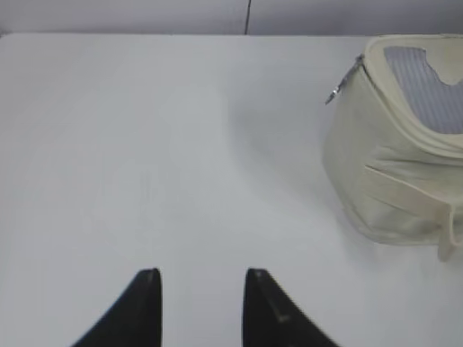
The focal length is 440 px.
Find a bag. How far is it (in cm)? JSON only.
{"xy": [403, 144], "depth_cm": 35.2}
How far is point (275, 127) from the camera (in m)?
0.545
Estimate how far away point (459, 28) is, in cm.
74.9
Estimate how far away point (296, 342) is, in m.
0.081
